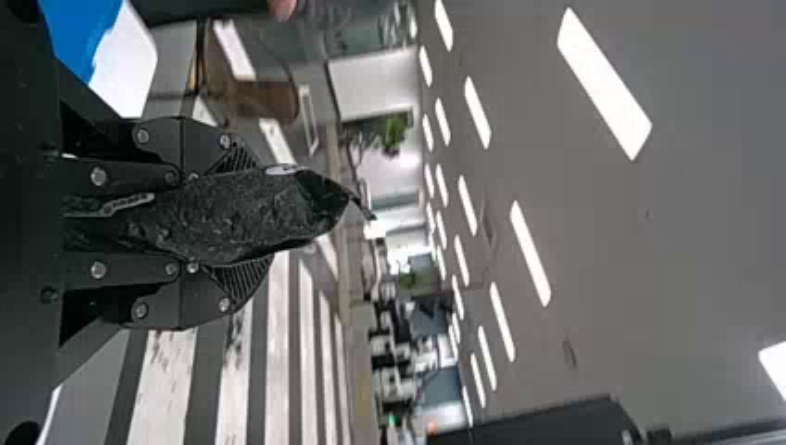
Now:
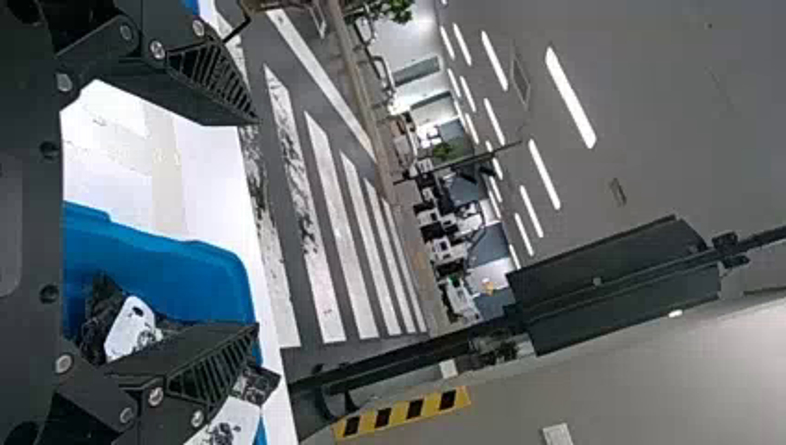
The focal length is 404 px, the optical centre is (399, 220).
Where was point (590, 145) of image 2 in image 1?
[545, 302]
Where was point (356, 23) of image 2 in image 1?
[349, 148]
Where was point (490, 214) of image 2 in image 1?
[446, 350]
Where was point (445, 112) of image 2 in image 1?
[419, 241]
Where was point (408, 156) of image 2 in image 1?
[373, 278]
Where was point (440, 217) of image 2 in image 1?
[394, 348]
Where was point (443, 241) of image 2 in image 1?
[393, 375]
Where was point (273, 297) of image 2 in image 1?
[163, 412]
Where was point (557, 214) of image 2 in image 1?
[511, 366]
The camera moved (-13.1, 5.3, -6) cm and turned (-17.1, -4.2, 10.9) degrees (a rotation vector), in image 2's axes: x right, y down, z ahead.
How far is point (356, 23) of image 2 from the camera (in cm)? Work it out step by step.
Same point in image 1: (349, 148)
Lens distortion: small
Corrected for the turn = (349, 148) rotated by (17.1, 4.2, -10.9) degrees = (349, 24)
Shift in x = 349 − 356 = -7 px, too small to triangulate
Depth ≈ 872.1 cm
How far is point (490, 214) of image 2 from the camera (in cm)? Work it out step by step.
Same point in image 1: (446, 350)
Lens distortion: small
Corrected for the turn = (446, 350) rotated by (17.1, 4.2, -10.9) degrees = (485, 213)
Shift in x = 485 − 490 = -5 px, too small to triangulate
Depth ≈ 987.4 cm
